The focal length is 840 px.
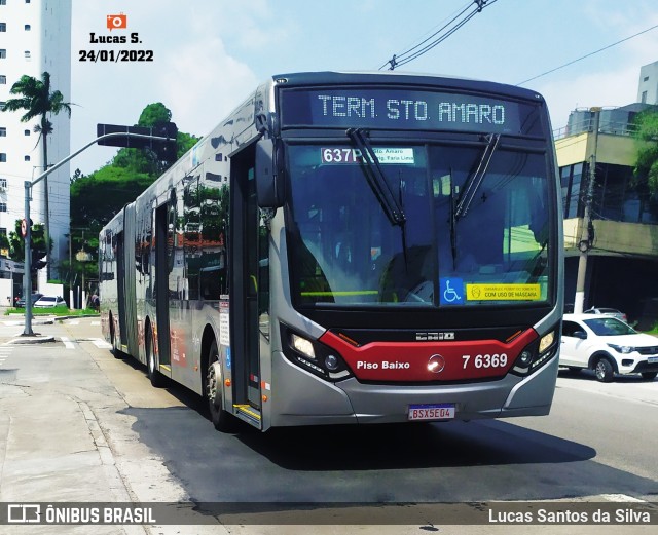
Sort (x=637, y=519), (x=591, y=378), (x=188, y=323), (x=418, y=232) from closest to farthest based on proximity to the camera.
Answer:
(x=637, y=519), (x=418, y=232), (x=188, y=323), (x=591, y=378)

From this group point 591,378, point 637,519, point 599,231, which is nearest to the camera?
point 637,519

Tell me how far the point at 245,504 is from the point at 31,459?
264 cm

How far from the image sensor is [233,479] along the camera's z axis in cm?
740

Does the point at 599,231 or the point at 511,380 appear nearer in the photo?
the point at 511,380

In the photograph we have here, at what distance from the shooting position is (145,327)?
14992 mm

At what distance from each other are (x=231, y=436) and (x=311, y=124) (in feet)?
12.7

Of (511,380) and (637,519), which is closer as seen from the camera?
(637,519)

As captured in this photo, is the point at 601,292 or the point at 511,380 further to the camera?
the point at 601,292

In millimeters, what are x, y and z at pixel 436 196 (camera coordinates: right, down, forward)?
(947, -626, 7410)

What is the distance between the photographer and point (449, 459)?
26.9 ft

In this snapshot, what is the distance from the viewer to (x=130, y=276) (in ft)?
55.4

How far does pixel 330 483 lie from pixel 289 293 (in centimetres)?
167

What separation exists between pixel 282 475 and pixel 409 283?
2065 mm

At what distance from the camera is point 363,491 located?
691cm

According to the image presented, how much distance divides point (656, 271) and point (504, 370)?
43.4m

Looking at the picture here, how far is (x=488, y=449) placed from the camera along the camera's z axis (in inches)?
346

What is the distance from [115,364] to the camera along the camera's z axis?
19.8 meters

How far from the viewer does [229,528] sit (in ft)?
19.2

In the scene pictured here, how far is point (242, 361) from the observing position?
28.1 feet

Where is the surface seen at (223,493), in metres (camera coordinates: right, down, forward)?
(-0.86, 1.85, 6.88)

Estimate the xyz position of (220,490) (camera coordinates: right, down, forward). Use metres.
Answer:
(-0.90, 1.86, 7.00)

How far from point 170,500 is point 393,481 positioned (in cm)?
191
